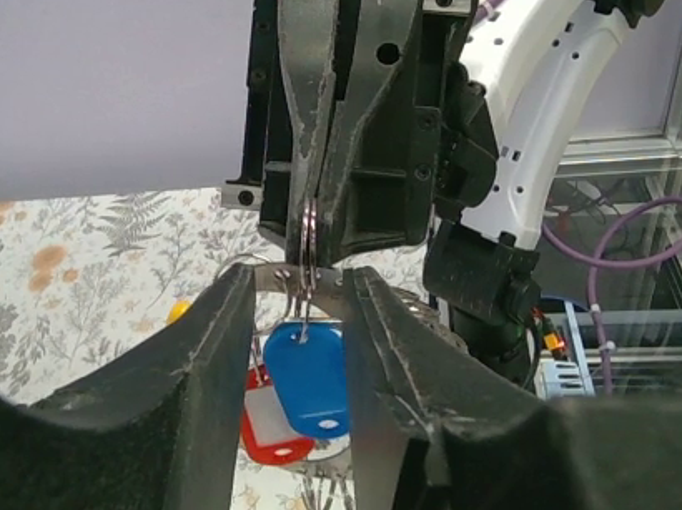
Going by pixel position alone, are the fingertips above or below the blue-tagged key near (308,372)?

Above.

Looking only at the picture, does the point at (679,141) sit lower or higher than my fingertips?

Higher.

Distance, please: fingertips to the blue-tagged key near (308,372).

3 centimetres.

